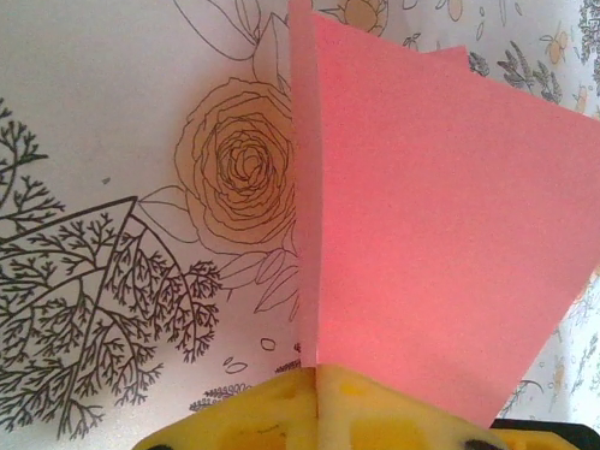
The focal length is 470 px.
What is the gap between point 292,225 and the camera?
12.2 centimetres

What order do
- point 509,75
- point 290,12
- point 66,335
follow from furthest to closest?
point 509,75
point 290,12
point 66,335

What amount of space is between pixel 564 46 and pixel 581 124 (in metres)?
0.123

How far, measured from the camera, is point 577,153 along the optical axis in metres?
0.129

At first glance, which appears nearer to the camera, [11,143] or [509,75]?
[11,143]

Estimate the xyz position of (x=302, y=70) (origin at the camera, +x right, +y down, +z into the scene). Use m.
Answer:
(0.001, -0.038, 0.114)

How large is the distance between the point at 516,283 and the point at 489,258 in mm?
12

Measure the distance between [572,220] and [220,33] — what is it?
0.108 m

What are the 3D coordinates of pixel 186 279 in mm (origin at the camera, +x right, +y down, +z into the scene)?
(-25, 12, 104)

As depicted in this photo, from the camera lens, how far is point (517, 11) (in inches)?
7.32

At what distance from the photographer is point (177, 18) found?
9.4 centimetres

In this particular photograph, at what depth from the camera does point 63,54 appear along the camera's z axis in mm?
81

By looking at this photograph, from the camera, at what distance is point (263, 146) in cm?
11.2

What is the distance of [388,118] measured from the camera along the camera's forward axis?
0.116m

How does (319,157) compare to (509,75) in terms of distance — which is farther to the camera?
(509,75)

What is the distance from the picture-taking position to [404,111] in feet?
0.381

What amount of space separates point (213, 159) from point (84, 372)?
5.0 cm

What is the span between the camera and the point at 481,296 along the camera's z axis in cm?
13.3

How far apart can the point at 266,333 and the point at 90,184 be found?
5.8 centimetres

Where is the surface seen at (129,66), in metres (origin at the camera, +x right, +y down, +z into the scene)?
(-0.032, -0.030, 0.089)

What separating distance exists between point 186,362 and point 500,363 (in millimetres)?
92

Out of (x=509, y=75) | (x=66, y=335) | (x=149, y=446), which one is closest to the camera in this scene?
(x=149, y=446)
